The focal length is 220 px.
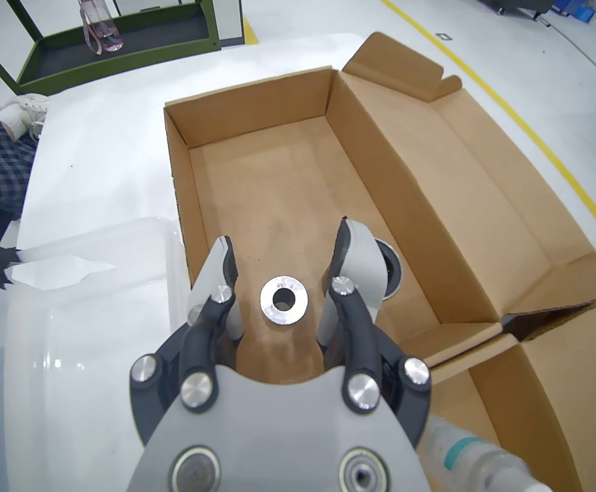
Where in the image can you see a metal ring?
(284, 298)

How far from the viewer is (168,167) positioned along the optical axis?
0.296m

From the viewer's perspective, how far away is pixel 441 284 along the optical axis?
20.1 cm

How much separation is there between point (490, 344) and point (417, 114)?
29.2 cm

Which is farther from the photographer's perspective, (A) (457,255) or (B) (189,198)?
(B) (189,198)

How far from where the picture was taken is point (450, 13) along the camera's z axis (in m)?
1.937

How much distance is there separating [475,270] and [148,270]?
29.3 cm

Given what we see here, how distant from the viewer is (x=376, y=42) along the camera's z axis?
0.252m

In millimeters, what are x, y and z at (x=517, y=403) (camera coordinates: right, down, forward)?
(182, 132, 154)

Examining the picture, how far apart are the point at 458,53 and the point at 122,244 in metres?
2.506

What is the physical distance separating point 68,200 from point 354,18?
2450 mm

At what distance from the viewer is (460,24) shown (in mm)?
1843

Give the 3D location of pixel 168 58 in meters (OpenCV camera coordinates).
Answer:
(-0.391, -0.575, 0.683)

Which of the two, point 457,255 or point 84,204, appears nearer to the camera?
point 457,255

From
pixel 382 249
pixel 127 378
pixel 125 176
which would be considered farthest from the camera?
pixel 125 176

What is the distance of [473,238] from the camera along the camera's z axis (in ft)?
0.617

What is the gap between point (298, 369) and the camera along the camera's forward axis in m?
0.201

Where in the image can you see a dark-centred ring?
(392, 269)

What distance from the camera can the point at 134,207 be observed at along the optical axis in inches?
10.76
